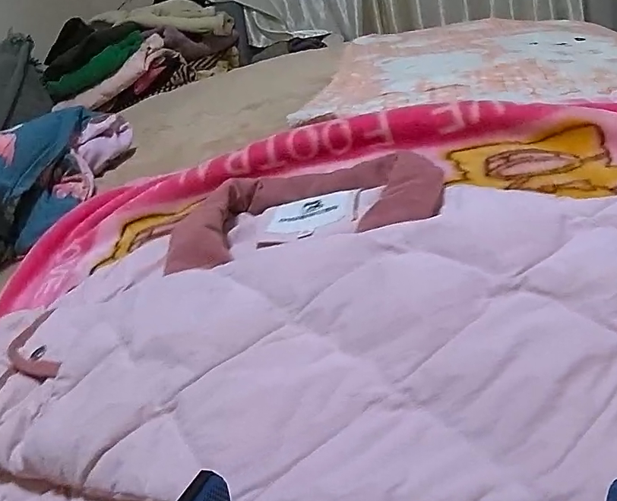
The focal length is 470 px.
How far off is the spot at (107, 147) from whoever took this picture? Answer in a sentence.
Its depth is about 960 mm.
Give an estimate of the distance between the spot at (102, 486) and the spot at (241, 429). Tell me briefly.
About 86 mm apart.
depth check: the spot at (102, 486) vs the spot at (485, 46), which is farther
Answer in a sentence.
The spot at (485, 46) is the more distant one.
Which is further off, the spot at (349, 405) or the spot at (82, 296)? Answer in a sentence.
It would be the spot at (82, 296).
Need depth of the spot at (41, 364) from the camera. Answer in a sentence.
Its depth is about 288 mm.
